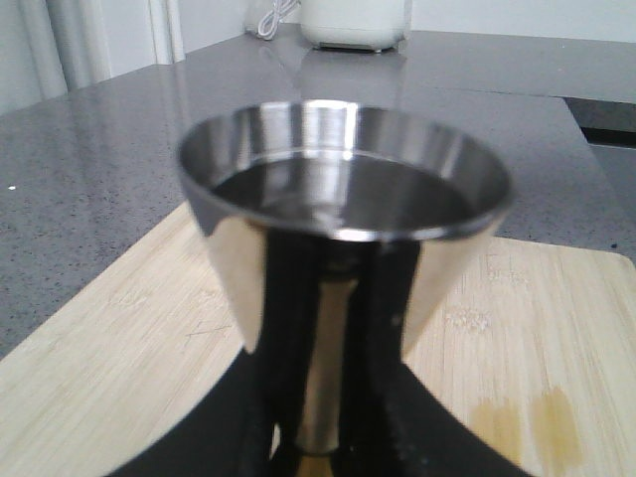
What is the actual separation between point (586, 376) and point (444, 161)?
14.8 centimetres

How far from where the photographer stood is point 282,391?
3.05 inches

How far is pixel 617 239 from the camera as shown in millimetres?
338

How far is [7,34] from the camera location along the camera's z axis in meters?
0.557

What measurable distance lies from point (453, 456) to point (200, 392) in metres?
0.147

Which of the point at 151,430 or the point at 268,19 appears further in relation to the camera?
the point at 268,19

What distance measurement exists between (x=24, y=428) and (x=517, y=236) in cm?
29.8

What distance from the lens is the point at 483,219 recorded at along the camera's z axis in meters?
0.078

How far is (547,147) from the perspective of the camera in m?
0.499

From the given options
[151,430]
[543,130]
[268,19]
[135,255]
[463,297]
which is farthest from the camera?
[268,19]

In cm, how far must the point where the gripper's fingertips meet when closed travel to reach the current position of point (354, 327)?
5.3

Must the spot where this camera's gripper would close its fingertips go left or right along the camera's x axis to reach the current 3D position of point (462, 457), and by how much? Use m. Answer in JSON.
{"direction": "right", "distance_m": 0.019}

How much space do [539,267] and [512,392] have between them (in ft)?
0.320

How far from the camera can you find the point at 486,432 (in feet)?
0.582

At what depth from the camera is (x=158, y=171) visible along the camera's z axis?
426 mm

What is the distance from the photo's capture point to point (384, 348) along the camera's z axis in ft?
0.233

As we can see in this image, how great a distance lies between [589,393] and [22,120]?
0.581m

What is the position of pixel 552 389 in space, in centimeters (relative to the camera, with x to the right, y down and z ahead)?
(9.2, 6.7, 19.6)

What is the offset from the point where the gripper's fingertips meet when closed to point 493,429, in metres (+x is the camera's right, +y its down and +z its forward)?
(0.063, 0.043, 0.062)

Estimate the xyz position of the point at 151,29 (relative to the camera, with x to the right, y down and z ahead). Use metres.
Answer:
(-0.269, -0.305, 0.796)

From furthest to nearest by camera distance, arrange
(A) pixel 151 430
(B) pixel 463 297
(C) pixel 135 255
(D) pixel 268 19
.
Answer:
(D) pixel 268 19
(C) pixel 135 255
(B) pixel 463 297
(A) pixel 151 430

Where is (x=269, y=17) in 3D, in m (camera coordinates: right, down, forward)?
(-0.104, -0.431, 1.054)

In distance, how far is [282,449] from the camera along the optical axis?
0.220 ft

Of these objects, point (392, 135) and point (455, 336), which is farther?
point (455, 336)

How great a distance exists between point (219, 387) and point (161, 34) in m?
0.833

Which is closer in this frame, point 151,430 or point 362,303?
point 362,303

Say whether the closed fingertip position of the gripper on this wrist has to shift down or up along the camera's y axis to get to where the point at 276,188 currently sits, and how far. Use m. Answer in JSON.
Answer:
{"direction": "up", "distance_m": 0.040}
